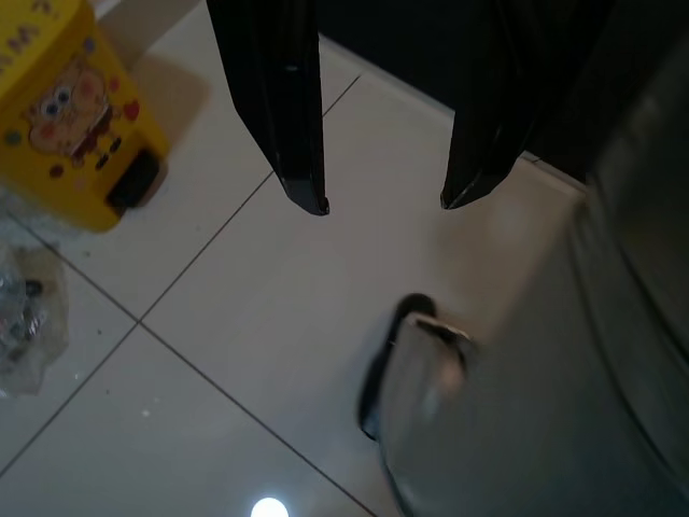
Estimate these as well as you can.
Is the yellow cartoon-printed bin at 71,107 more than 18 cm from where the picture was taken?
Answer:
Yep.
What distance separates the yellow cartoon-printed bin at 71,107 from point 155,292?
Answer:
The yellow cartoon-printed bin at 71,107 and point 155,292 sit about 25.8 cm from each other.
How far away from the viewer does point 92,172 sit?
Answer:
Point 92,172 lies at roughly 52.0 cm from the camera.
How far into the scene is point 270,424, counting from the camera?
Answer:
From where the picture was taken, point 270,424 is about 55.7 cm away.
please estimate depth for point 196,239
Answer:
Seen from the camera, point 196,239 lies at a depth of 61.8 cm.
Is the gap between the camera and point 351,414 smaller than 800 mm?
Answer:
Yep.
